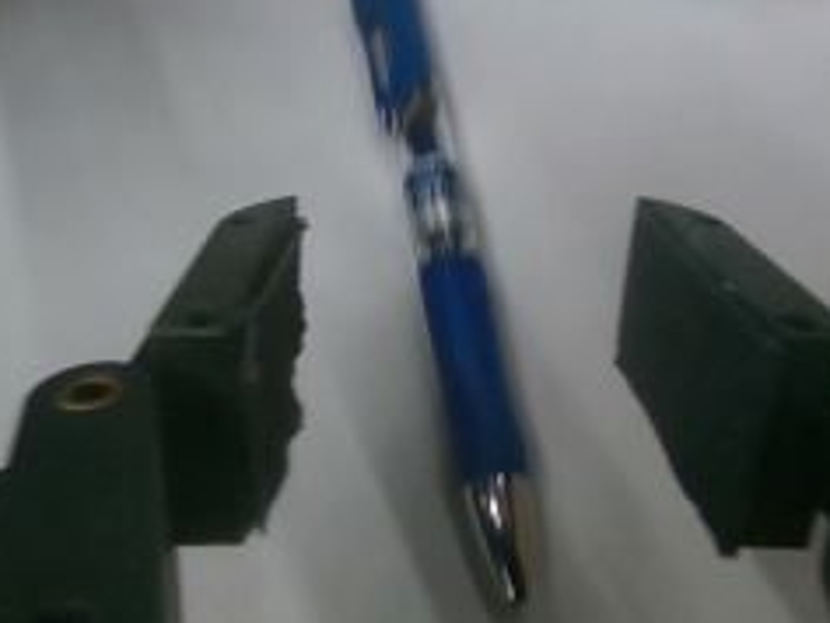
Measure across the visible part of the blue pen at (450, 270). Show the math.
Real span ≈ 1.1 cm
Edges: (418, 278), (480, 264)
Apparent span = sqrt((480 - 418)^2 + (278 - 264)^2) = 64 px
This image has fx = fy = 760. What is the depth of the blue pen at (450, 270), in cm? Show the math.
Distance = focal length * real span / apparent span = 760 * 1.1 / 64 = 13.1 cm
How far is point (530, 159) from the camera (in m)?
0.153
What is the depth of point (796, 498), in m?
0.070
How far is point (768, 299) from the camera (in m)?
0.072
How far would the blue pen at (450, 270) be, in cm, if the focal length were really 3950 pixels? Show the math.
Distance = focal length * real span / apparent span = 3950 * 1.1 / 64 = 67.9 cm
